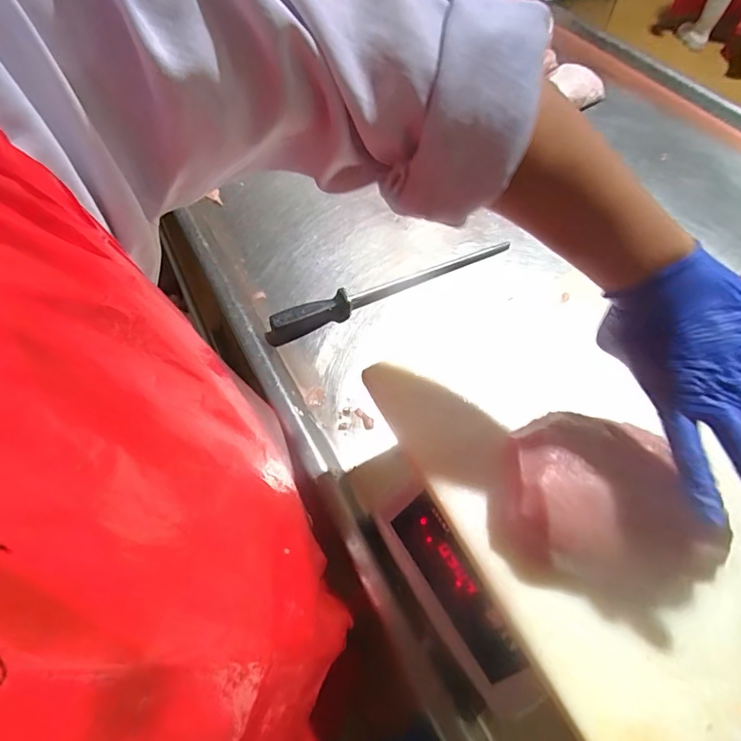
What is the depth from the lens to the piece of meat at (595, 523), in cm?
36.2
